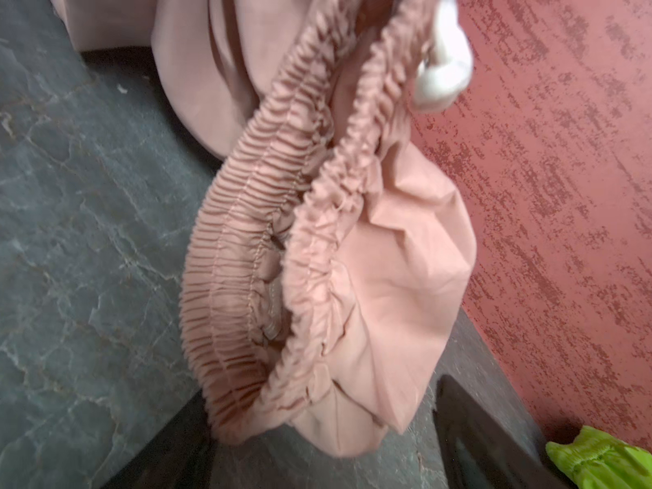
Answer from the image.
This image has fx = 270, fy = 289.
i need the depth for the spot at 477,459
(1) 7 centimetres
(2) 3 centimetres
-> (1)
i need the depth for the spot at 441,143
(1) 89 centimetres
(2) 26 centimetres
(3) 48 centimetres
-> (3)
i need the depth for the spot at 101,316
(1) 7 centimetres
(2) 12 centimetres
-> (2)
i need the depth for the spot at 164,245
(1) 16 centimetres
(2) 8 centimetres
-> (1)
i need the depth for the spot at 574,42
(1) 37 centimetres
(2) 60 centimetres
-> (1)
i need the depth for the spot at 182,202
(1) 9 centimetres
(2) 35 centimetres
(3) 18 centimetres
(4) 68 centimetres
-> (3)
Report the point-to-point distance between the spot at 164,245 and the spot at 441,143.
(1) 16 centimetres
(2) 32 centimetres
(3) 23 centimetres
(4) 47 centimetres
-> (4)
